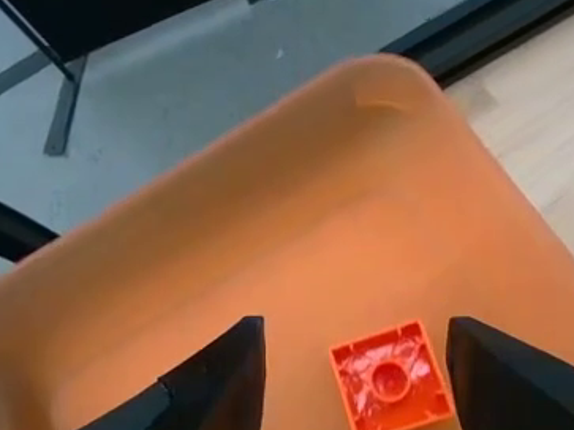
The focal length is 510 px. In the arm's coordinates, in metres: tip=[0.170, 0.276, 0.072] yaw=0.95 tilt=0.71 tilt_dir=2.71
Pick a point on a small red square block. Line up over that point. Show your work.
Small red square block: at (388, 383)
Going straight down, the gripper lands at: (371, 384)
Error right in the image ≈ 0.006 m
Error up in the image ≈ 0.000 m
Image right, in the arm's axes = (cos(yaw), sin(yaw)) = (cos(0.95), sin(0.95)) = (0.582, 0.813)
Image up, in the arm's axes = (-sin(yaw), cos(yaw)) = (-0.813, 0.582)
Move = error right × image right + error up × image up = 0.006 × (0.582, 0.813) + 0.000 × (-0.813, 0.582) = (0.003, 0.005) m
Target = tip + move = (0.170, 0.276) + (0.003, 0.005) = (0.173, 0.281) m
Length of the move = √(0.003² + 0.005²) = 0.006 m
Lined up to begin with (within 0.02 m)? 0.006 < 0.02, so yes
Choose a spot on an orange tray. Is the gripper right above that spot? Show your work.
Orange tray: at (271, 176)
Going straight down, the gripper lands at: (371, 384)
Error right in the image ≈ -0.031 m
Error up in the image ≈ 0.069 m
Image right, in the arm's axes = (cos(yaw), sin(yaw)) = (cos(0.95), sin(0.95)) = (0.582, 0.813)
Image up, in the arm's axes = (-sin(yaw), cos(yaw)) = (-0.813, 0.582)
Move = error right × image right + error up × image up = -0.031 × (0.582, 0.813) + 0.069 × (-0.813, 0.582) = (-0.074, 0.015) m
Target = tip + move = (0.170, 0.276) + (-0.074, 0.015) = (0.096, 0.291) m
Length of the move = √((-0.074)² + 0.015²) = 0.076 m
Lined up (within 0.02 m)? 0.076 ≥ 0.02, so no
